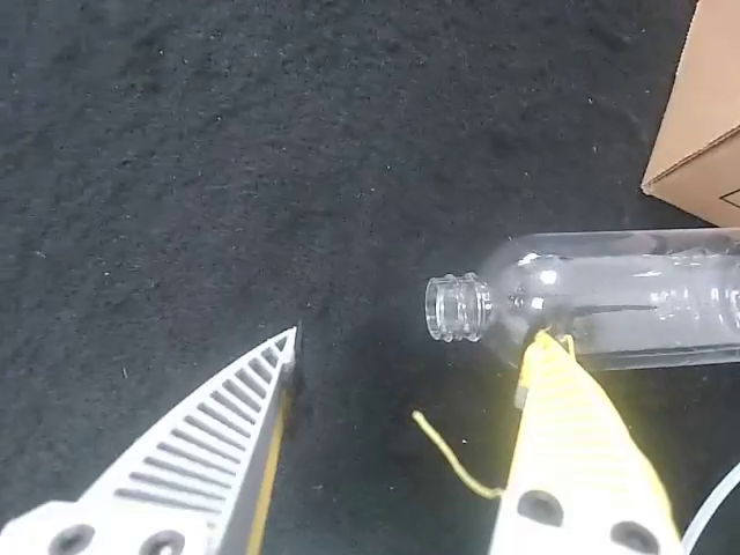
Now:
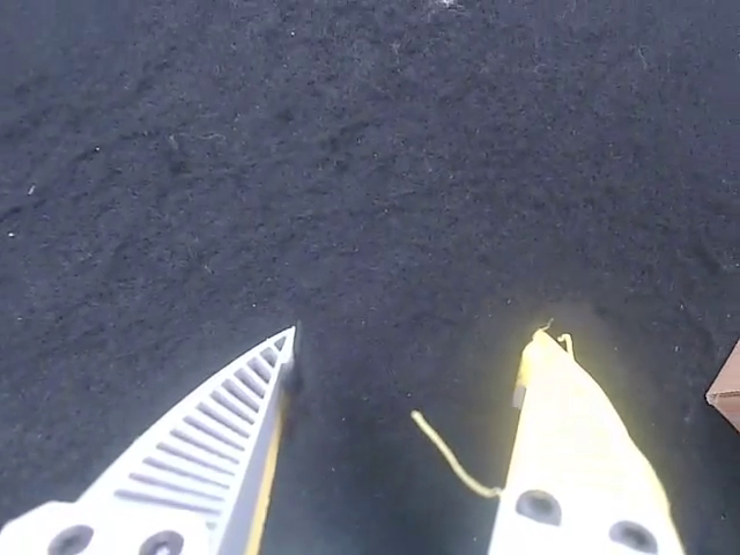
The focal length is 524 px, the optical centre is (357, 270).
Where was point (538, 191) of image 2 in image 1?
[387, 35]
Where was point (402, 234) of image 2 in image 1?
[249, 138]
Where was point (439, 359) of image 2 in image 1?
[333, 255]
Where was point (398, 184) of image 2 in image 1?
[226, 85]
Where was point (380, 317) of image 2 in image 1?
[255, 235]
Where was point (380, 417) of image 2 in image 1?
hidden
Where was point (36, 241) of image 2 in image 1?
out of view
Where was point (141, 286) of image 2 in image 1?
out of view
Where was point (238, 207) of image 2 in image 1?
[55, 177]
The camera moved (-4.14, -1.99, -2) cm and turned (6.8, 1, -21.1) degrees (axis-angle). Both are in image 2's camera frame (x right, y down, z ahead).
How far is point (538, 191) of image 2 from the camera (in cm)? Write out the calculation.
Same point in image 1: (387, 35)
Lens distortion: small
Corrected for the turn = (387, 35) rotated by (-6.8, -1, 21.1) degrees = (445, 129)
Disparity in x = 445 - 538 = -93 px
Pixels from centre = 445 - 357 = 88 px
Depth = (focal length * move right - pixels from centre * move ahead) / disparity = (524 * (-4.14) - 88 * (-2)) / (-93) = (-2169.36 - (-176)) / (-93) = -1993.36 / (-93) = 21.4 cm
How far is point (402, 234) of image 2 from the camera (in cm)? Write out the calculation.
Same point in image 1: (249, 138)
Lens distortion: small
Corrected for the turn = (249, 138) rotated by (-6.8, -1, 21.1) degrees = (285, 170)
Disparity in x = 285 - 402 = -117 px
Pixels from centre = 285 - 357 = -72 px
Depth = (focal length * move right - pixels from centre * move ahead) / disparity = (524 * (-4.14) - (-72) * (-2)) / (-117) = (-2169.36 - 144) / (-117) = -2313.36 / (-117) = 19.8 cm
